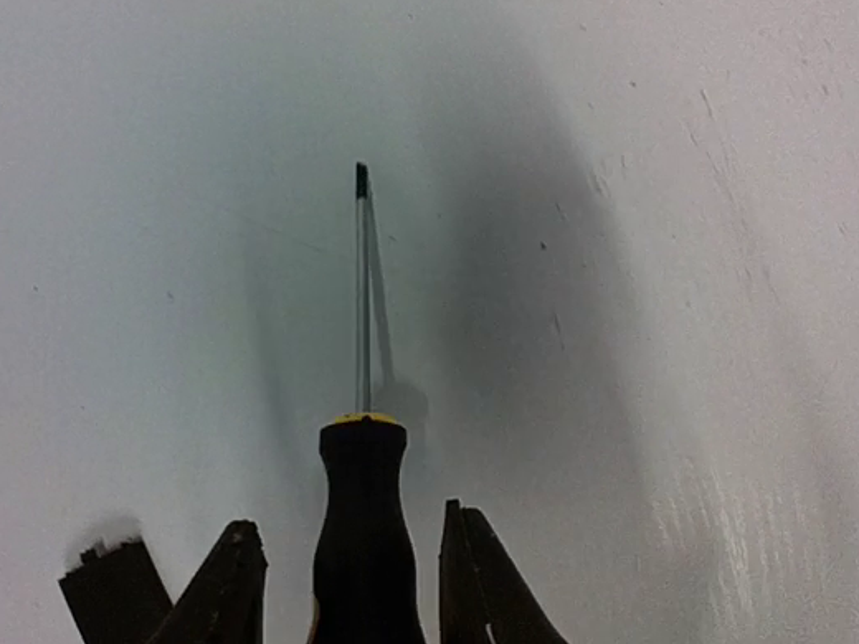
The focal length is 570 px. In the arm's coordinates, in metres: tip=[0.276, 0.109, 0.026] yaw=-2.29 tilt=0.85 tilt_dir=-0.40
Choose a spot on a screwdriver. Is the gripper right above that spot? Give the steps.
Screwdriver: pixel (362, 502)
Going straight down, the gripper lands at: (346, 544)
Error right in the picture: about 0.003 m
Error up in the picture: about 0.008 m
Picture right, in the arm's axes = (cos(yaw), sin(yaw)) = (cos(-2.29), sin(-2.29)) = (-0.659, -0.752)
Picture up, in the arm's axes = (-sin(yaw), cos(yaw)) = (0.752, -0.659)
Move = error right * picture right + error up * picture up = 0.003 * (-0.659, -0.752) + 0.008 * (0.752, -0.659) = (0.004, -0.008) m
Target = tip + move = (0.276, 0.109) + (0.004, -0.008) = (0.280, 0.101) m
Length of the move = sqrt(0.004^2 + (-0.008)^2) = 0.009 m
Lined up (within 0.02 m)? 0.009 < 0.02, so yes
